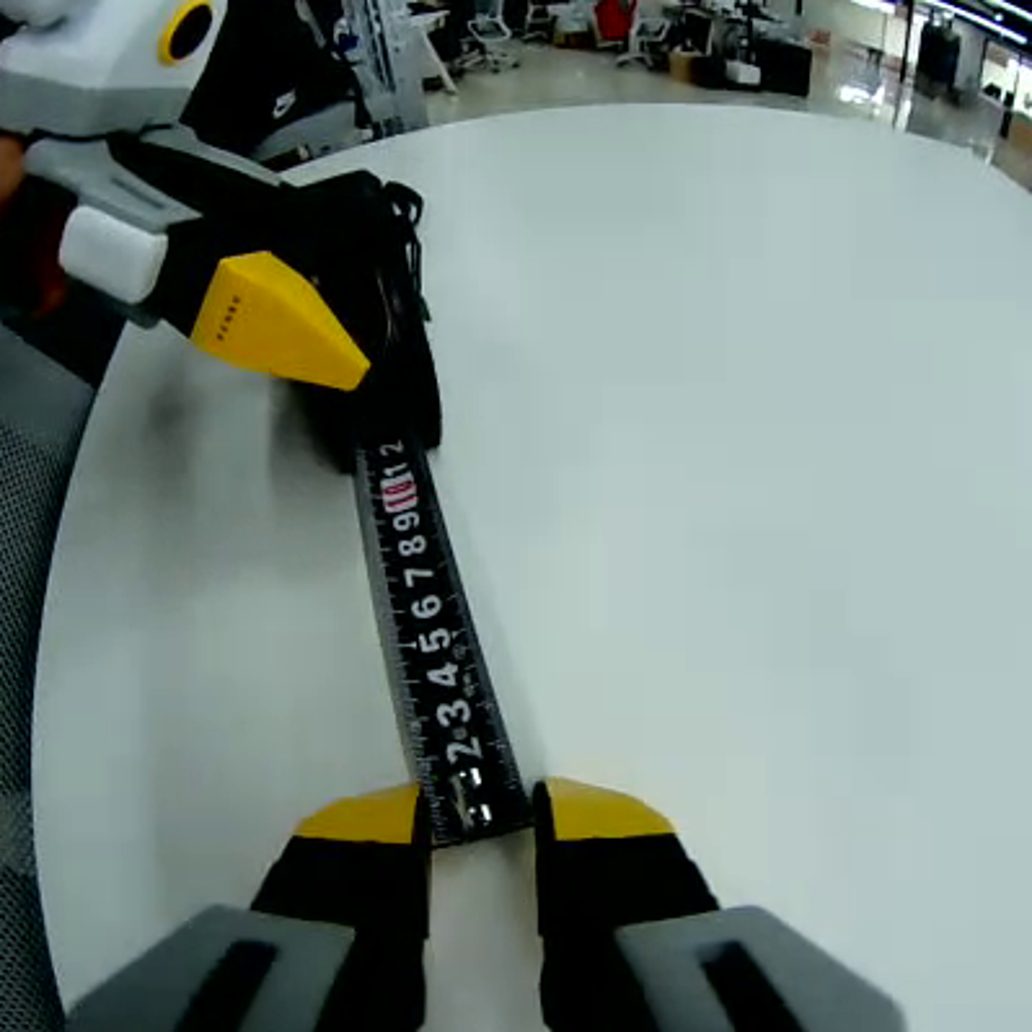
width of the black tape measure = 2 cm.
range to the black tape measure = 12 cm.
